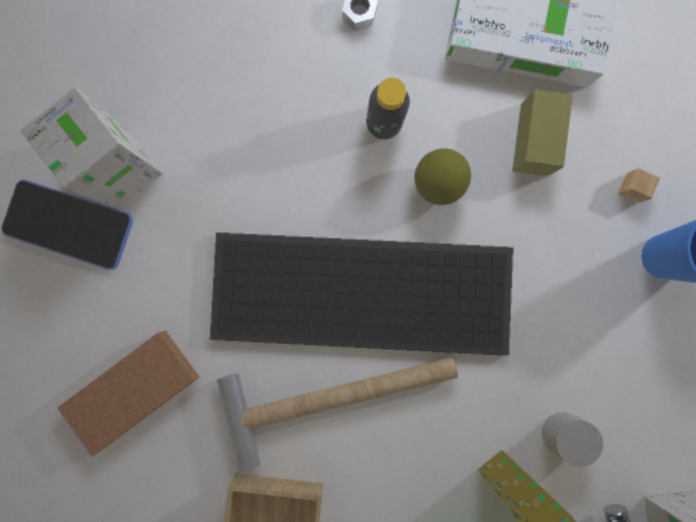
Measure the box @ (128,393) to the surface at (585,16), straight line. About 689 millimetres.
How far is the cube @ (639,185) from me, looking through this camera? About 616 millimetres.
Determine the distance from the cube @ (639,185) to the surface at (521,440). About 331 millimetres.
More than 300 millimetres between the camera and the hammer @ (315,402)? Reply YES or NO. YES.
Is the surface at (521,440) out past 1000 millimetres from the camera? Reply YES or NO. NO.
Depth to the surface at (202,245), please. About 633 millimetres.
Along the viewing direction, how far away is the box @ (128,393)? About 593 millimetres.
